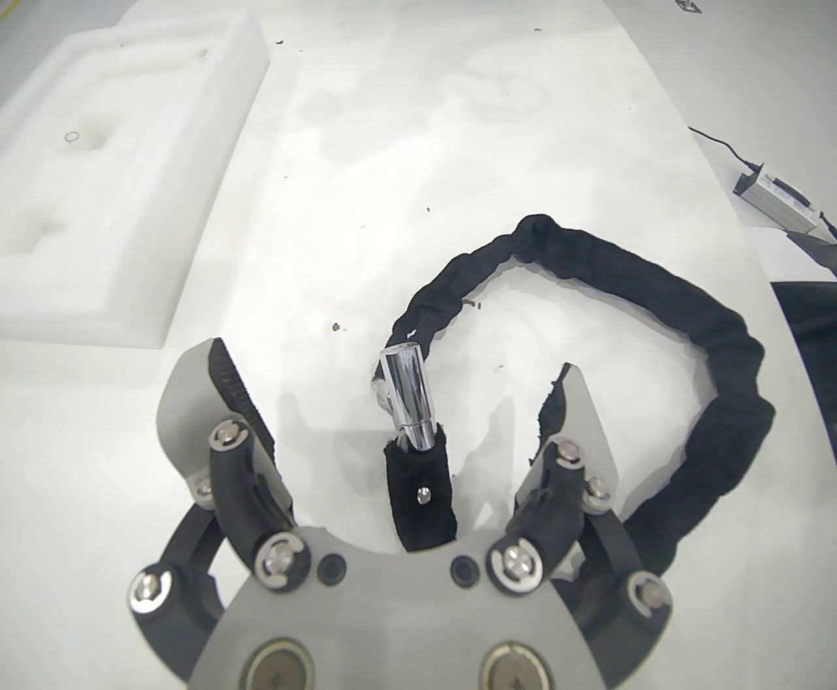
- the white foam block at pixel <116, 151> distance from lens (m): 0.201
